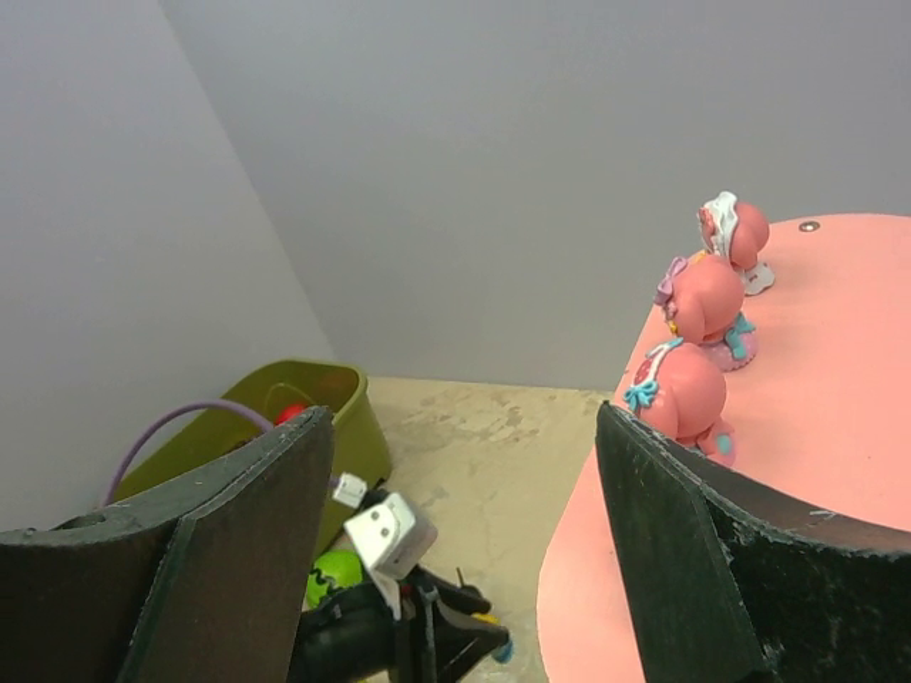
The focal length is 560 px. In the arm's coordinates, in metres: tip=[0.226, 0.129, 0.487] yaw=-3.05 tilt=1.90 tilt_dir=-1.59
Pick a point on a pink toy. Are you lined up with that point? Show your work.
Pink toy: at (732, 224)
Where the gripper would land, going straight down: (562, 663)
Error right in the picture ≈ 0.147 m
Error up in the picture ≈ 0.199 m
Picture right, in the arm's axes = (cos(yaw), sin(yaw)) = (cos(-3.05), sin(-3.05)) = (-0.996, -0.091)
Picture up, in the arm's axes = (-sin(yaw), cos(yaw)) = (0.091, -0.996)
Move = error right × picture right + error up × picture up = 0.147 × (-0.996, -0.091) + 0.199 × (0.091, -0.996) = (-0.128, -0.212) m
Goal = tip + move = (0.226, 0.129) + (-0.128, -0.212) = (0.098, -0.083) m
Distance to move = √((-0.128)² + (-0.212)²) = 0.248 m
Lined up (within 0.02 m)? 0.248 ≥ 0.02, so no
